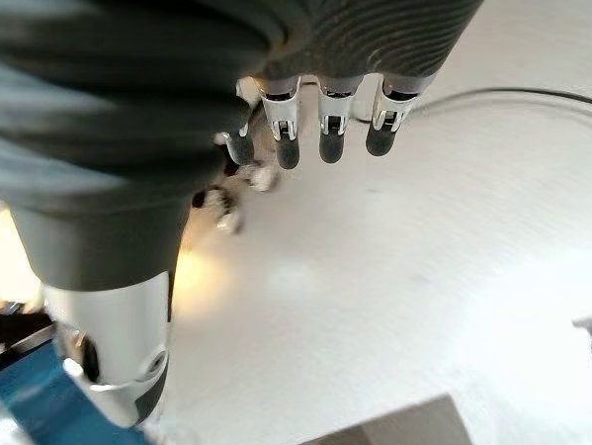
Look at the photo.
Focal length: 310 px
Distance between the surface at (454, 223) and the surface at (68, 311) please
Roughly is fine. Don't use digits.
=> Fifty-one centimetres.
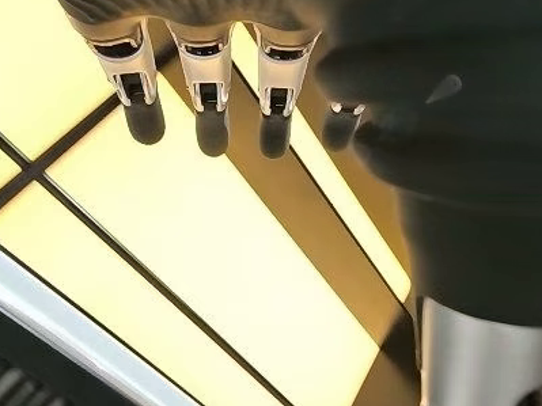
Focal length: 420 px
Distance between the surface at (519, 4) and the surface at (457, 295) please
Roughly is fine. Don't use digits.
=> Four centimetres.
